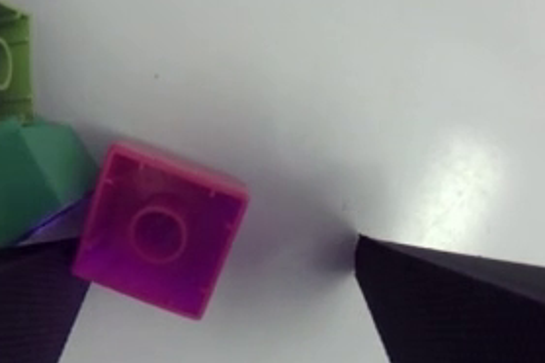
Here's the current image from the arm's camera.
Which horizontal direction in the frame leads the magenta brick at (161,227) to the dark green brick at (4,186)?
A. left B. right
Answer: A
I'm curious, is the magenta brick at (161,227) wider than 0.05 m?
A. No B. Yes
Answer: A
